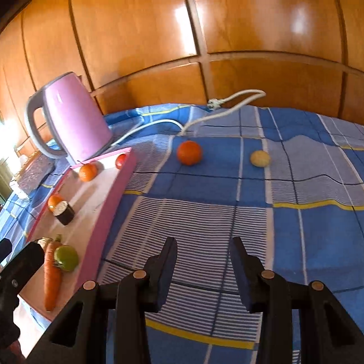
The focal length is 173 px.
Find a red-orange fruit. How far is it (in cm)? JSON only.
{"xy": [189, 152], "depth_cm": 25.9}
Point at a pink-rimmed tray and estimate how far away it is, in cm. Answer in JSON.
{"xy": [110, 204], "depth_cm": 20.9}
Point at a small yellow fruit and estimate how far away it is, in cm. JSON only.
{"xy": [259, 159], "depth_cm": 24.3}
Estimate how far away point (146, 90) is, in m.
0.42
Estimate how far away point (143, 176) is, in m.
0.27
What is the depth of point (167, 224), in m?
0.20
